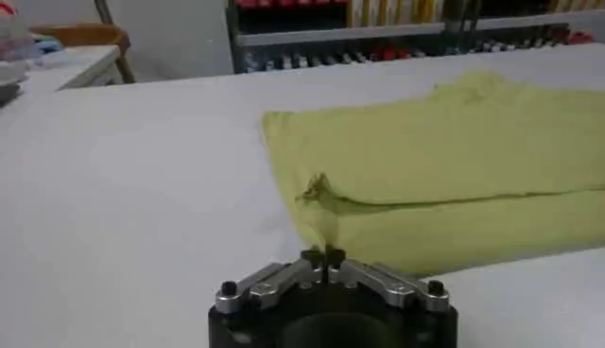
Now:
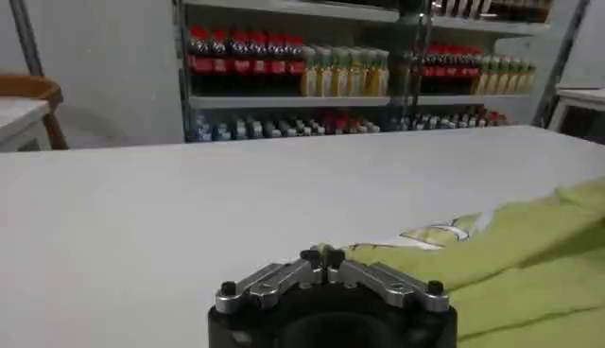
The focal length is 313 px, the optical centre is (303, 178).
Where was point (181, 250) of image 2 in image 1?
[218, 153]
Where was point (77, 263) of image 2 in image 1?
[147, 159]
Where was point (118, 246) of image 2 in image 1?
[174, 150]
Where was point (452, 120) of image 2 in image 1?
[519, 46]
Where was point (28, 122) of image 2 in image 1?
[106, 64]
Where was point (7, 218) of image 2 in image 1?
[100, 132]
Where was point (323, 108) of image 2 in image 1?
[372, 39]
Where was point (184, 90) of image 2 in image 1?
[232, 29]
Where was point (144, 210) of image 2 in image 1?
[192, 126]
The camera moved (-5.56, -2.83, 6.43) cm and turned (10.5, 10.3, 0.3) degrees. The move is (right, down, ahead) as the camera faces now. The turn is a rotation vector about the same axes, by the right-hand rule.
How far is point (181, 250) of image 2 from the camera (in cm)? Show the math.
Same point in image 1: (218, 153)
Lens distortion: small
Without the rotation = (218, 153) rotated by (-10.5, -10.3, -0.3) degrees = (153, 212)
Shift in y = 212 − 250 = -38 px
Pixels from centre = 212 − 178 = 34 px
Depth = (focal length × move down − pixels from centre × move ahead) / shift = (313 × (-2.83) − 34 × 6.43) / (-38) = (-885.79 − 218.62) / (-38) = -1104.41 / (-38) = 29.1 cm
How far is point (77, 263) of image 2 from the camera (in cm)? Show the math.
Same point in image 1: (147, 159)
Lens distortion: small
Without the rotation = (147, 159) rotated by (-10.5, -10.3, -0.3) degrees = (68, 219)
Shift in y = 219 − 263 = -44 px
Pixels from centre = 219 − 178 = 41 px
Depth = (focal length × move down − pixels from centre × move ahead) / shift = (313 × (-2.83) − 41 × 6.43) / (-44) = (-885.79 − 263.63) / (-44) = -1149.42 / (-44) = 26.1 cm
